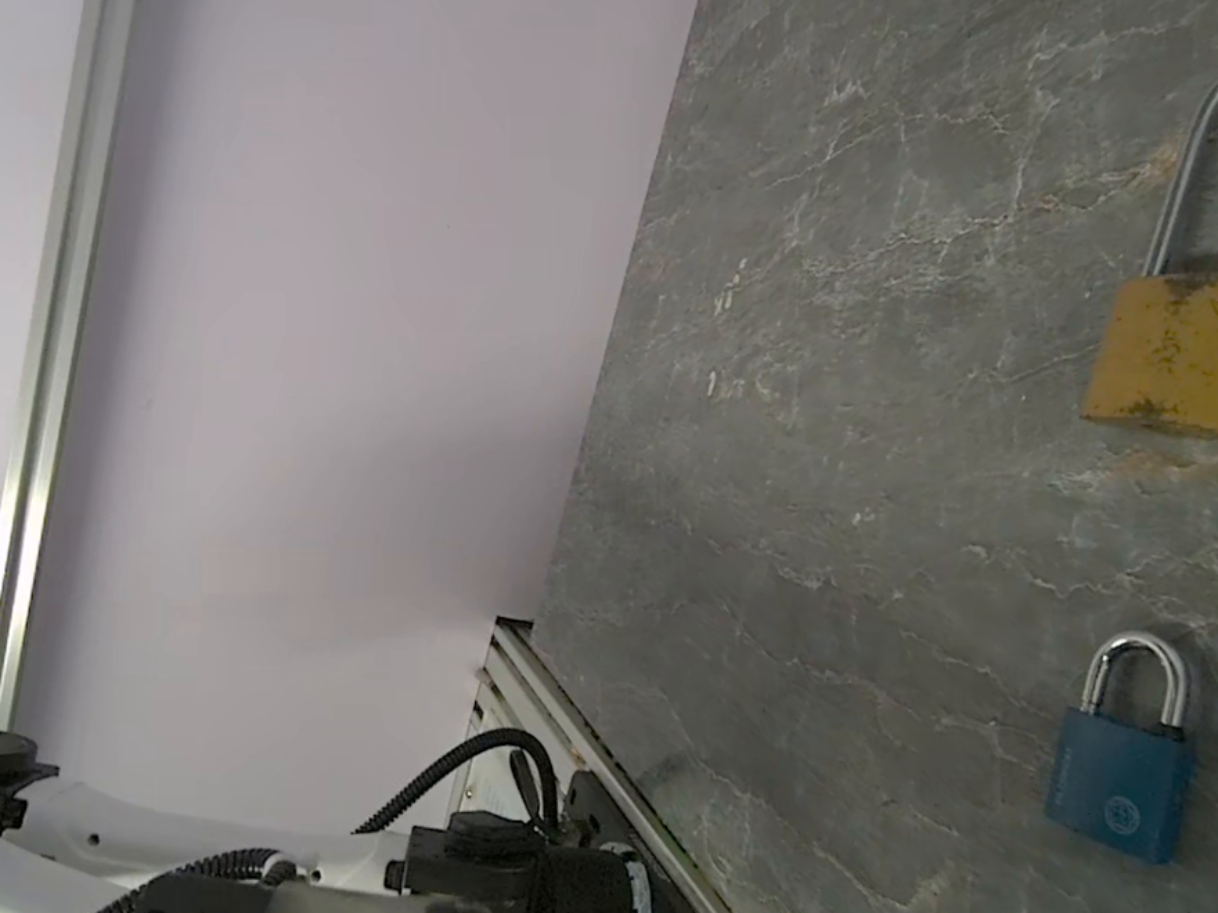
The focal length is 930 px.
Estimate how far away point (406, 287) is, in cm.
71.4
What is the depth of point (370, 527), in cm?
75.3
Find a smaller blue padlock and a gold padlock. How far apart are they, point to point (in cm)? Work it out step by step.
Smaller blue padlock: pixel (1120, 768), depth ~ 28.4 cm
Gold padlock: pixel (1203, 335), depth ~ 28.1 cm
Difference in the image plane ~ 12.5 cm
Depth difference = 28.4 - 28.1 = 0.3 cm
Straight-line distance = sqrt(difference in the image plane**2 + depth difference**2) = sqrt(12.5**2 + 0.3**2) = 12.5 cm
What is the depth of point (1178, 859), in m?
0.277
